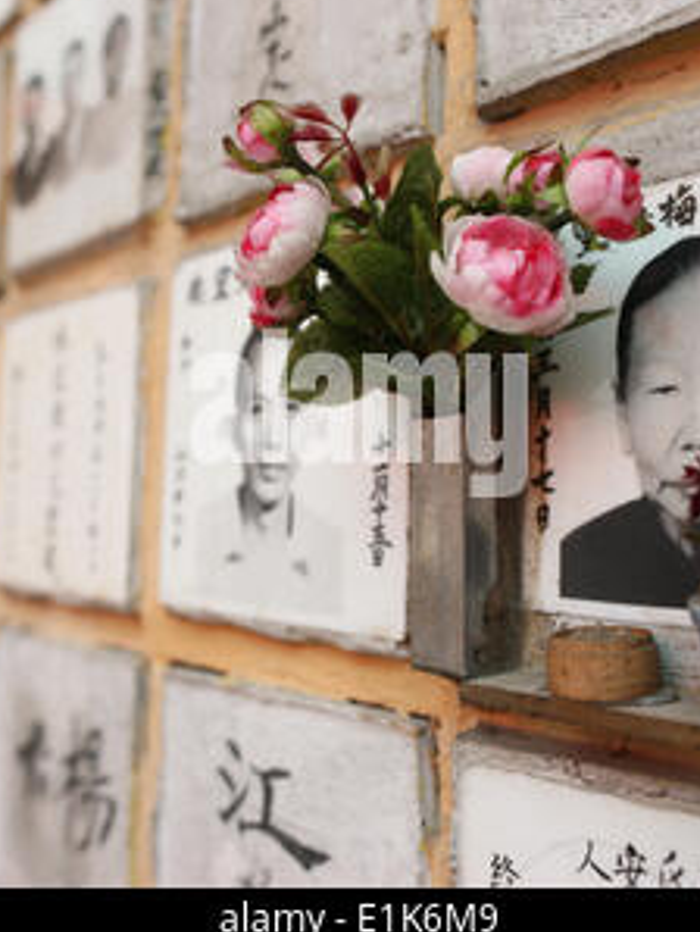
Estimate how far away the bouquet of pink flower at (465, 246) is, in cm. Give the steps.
Edges: (243, 230), (652, 230)
Actual span ≈ 24.5 cm
Span in the image = 652 − 243 = 409 px
Focal length ≈ 930 px
Depth = focal length × actual span ÷ span in the image = 930 × 24.5 ÷ 409 = 55.7 cm
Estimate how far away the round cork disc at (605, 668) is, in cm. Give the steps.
Edges: (545, 665), (663, 666)
Actual span ≈ 6.8 cm
Span in the image = √((663 − 545)² + (666 − 665)²) = 118 px
Depth = focal length × actual span ÷ span in the image = 930 × 6.8 ÷ 118 = 53.6 cm
